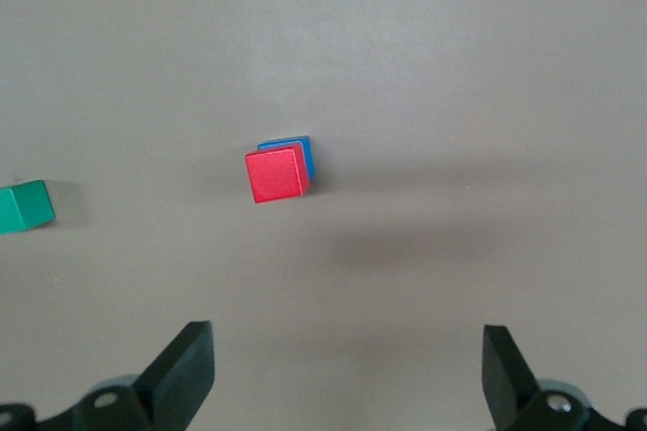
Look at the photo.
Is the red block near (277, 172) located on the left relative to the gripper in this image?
yes
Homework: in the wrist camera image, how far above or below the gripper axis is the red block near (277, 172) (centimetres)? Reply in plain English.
Jog 2.2 cm up.
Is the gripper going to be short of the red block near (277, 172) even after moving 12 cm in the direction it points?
yes
